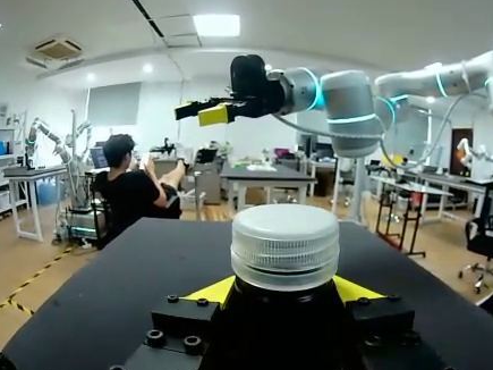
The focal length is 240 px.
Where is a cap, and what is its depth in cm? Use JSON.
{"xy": [285, 243], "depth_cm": 8.0}
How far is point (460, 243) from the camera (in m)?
2.593
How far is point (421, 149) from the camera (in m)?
4.509
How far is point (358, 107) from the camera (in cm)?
41.5
